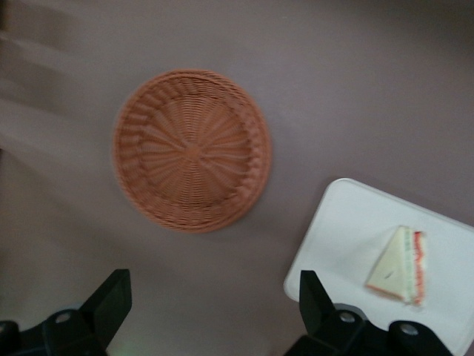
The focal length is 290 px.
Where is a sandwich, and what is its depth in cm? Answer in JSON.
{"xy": [401, 265], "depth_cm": 55.5}
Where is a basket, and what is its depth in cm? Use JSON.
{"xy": [192, 151], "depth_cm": 56.2}
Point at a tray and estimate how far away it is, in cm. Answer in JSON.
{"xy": [337, 238], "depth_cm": 56.2}
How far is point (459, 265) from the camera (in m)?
0.55
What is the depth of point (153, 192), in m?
0.57
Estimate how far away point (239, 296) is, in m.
0.60
